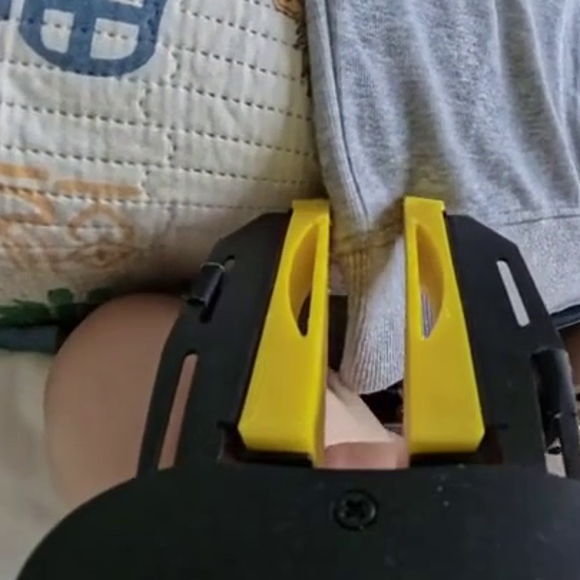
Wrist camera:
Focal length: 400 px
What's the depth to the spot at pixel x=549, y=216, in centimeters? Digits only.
25.0

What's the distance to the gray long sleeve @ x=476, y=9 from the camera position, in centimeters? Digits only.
20.0

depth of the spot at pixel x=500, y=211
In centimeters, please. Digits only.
22.3

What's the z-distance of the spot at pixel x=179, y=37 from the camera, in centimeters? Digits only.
14.0

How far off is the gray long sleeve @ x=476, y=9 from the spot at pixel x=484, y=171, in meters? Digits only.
0.114

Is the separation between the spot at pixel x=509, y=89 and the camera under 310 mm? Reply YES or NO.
YES

